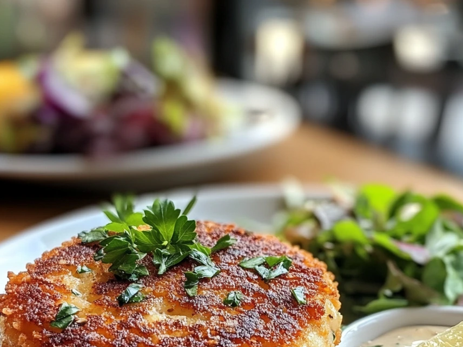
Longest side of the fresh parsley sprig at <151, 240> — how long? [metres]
0.04 m
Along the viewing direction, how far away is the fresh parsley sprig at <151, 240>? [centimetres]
26 cm
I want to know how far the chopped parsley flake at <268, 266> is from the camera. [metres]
0.27 m
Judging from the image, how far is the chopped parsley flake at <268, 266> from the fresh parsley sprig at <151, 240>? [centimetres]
3 cm
